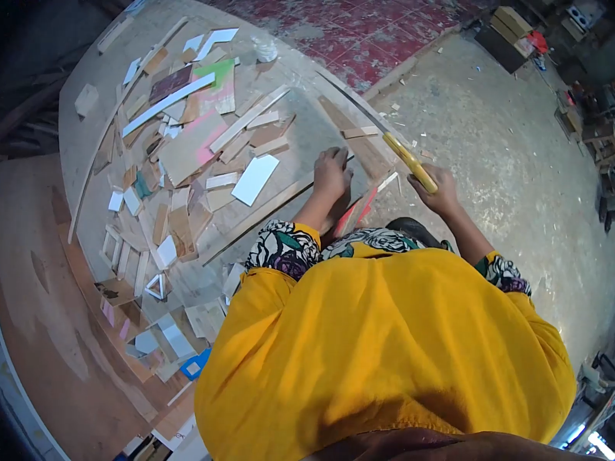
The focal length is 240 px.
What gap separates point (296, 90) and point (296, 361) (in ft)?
2.122

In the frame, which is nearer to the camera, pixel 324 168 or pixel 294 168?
pixel 324 168

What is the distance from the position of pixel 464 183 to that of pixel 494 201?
269 millimetres

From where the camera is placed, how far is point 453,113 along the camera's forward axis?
1.178m

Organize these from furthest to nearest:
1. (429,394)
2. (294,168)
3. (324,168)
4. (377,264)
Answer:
(294,168), (324,168), (377,264), (429,394)

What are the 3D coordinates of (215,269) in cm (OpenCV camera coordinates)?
(-25.1, 10.2, 60.0)

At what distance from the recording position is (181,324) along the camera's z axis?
0.554 m

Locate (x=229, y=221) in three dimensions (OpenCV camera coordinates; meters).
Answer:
(-0.204, -0.025, 0.593)

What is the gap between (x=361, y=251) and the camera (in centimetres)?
37.4

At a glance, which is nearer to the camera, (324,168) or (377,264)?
(377,264)

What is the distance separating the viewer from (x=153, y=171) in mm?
598

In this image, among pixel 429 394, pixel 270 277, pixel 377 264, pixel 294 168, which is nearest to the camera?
pixel 429 394

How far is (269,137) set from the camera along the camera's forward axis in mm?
587

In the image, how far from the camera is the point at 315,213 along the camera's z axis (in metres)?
0.468

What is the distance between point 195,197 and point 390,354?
2.029ft

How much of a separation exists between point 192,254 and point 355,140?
20.63 inches

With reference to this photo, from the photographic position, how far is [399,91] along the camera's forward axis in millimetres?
1199

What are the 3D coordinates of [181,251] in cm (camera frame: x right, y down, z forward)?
(-34.9, 5.5, 58.9)

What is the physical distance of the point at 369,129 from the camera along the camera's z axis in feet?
1.818

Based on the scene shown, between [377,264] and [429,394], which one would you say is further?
[377,264]

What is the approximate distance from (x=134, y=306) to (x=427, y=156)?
5.233 ft

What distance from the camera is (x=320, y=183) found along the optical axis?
49.8 centimetres

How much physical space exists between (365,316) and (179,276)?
58.4 centimetres
